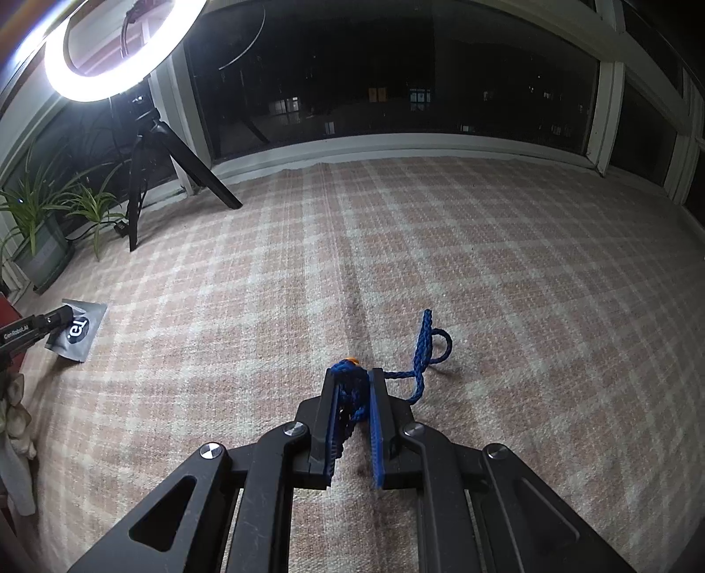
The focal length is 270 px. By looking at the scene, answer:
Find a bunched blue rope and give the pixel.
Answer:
[350,388]

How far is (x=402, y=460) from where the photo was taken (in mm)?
68

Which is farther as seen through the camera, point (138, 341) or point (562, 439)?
point (138, 341)

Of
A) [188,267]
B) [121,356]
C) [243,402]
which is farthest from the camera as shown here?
[188,267]

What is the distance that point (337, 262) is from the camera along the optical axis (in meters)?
0.219

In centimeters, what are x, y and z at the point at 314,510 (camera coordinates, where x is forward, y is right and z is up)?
(10.6, -1.9, -10.1)

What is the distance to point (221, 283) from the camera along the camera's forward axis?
0.213m

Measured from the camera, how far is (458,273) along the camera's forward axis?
0.203 metres

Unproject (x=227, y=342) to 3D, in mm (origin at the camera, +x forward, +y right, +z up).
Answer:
(174, -88, -26)

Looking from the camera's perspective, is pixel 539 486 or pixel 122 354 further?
pixel 122 354

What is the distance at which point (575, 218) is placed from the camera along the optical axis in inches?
10.08

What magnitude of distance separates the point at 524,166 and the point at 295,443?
51.1 centimetres

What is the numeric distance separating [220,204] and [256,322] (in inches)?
8.82

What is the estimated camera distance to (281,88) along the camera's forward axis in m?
0.312

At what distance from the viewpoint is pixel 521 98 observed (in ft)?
1.042

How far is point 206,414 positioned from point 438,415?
13.7cm

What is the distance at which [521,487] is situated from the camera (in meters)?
0.050

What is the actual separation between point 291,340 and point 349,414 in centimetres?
7.9

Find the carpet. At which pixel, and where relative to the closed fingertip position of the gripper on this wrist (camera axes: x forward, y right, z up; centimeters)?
(485,265), offset (7.9, 10.9, 6.9)
